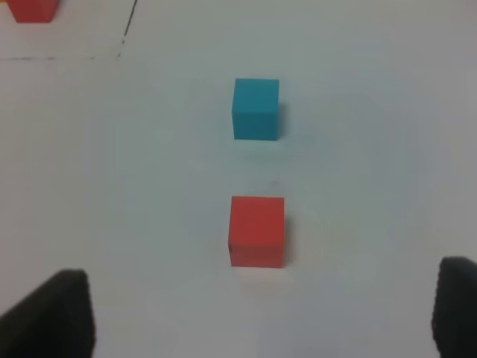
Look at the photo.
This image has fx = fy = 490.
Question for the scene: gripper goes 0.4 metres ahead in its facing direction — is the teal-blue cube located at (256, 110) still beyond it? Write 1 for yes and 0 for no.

0

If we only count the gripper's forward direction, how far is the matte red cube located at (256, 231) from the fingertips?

around 0.212 metres

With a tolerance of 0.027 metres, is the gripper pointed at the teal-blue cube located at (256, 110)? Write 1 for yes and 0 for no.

0

